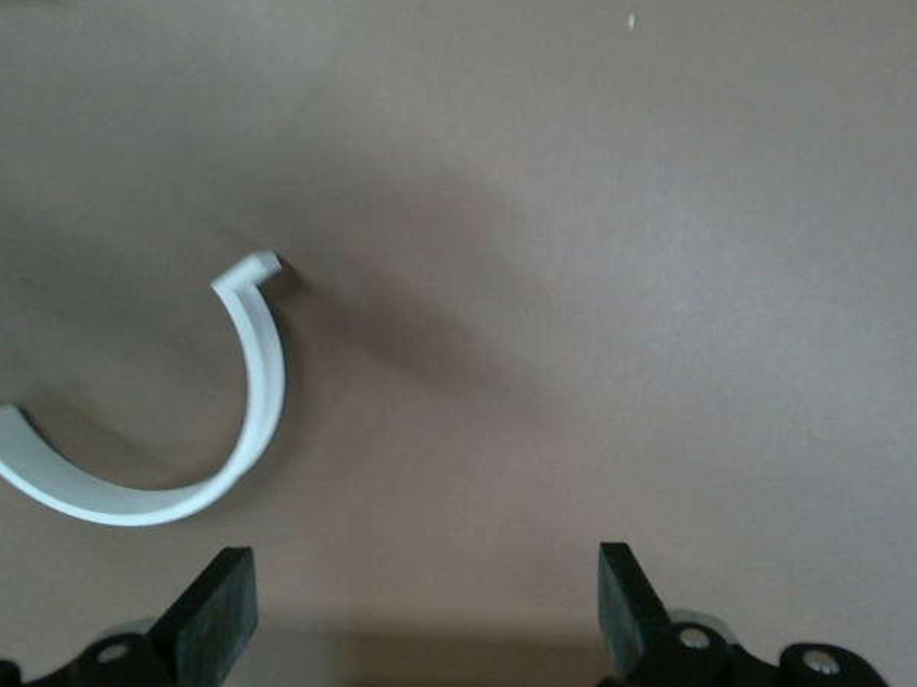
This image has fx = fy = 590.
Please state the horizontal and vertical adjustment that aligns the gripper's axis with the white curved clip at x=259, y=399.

Shift 90 mm left and 22 mm up.

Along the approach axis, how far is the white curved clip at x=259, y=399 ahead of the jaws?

119 mm ahead.

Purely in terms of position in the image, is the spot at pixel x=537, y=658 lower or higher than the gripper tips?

The spot at pixel x=537, y=658 is lower in the image.

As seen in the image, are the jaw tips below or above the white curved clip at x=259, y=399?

The jaw tips appear below the white curved clip at x=259, y=399 in the image.

